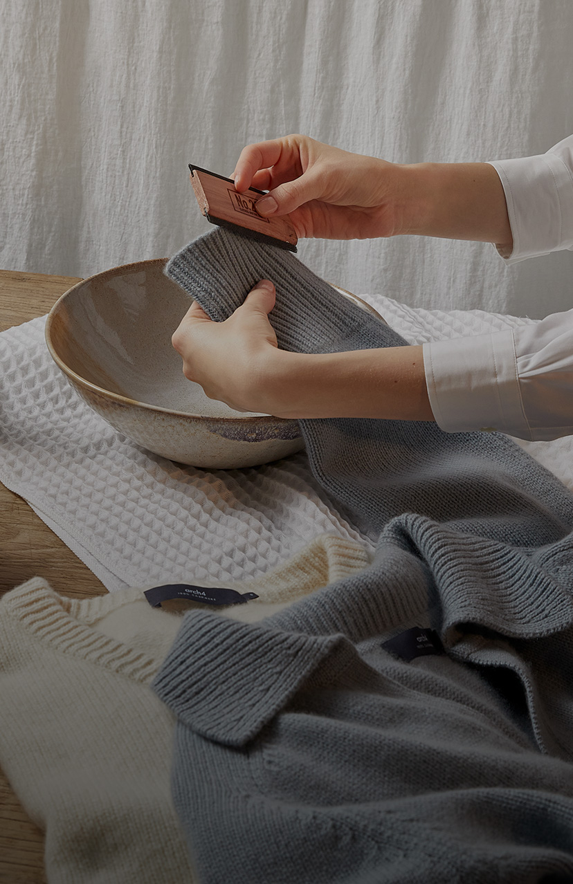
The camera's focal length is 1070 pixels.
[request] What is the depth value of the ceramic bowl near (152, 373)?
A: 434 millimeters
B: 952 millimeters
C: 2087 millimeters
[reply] B
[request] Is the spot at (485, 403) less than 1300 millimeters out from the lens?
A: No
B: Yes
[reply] B
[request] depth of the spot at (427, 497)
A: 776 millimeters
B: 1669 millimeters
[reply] A
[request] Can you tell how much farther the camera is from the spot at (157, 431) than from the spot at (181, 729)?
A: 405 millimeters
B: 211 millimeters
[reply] B
